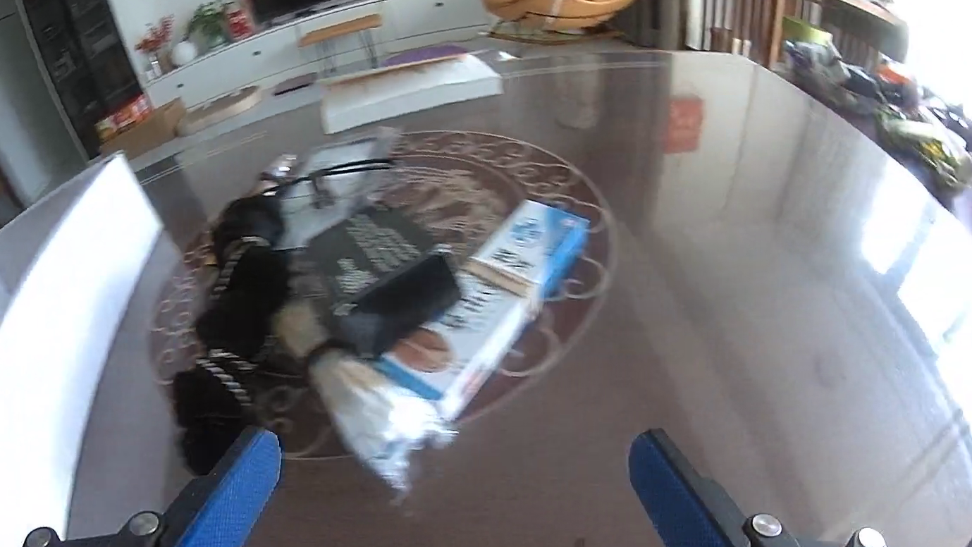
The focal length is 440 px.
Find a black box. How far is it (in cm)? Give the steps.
Pixel: (387, 278)
Opposite edges: (327, 307), (437, 243)
Size in pixels = √((437 − 327)² + (307 − 243)²) = 127 px
Real size ≈ 5.7 cm
Depth = focal length × real size / size in pixels = 440 × 5.7 / 127 = 19.7 cm
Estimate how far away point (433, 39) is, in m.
2.470
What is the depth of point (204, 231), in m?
0.358
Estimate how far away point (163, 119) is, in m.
2.181
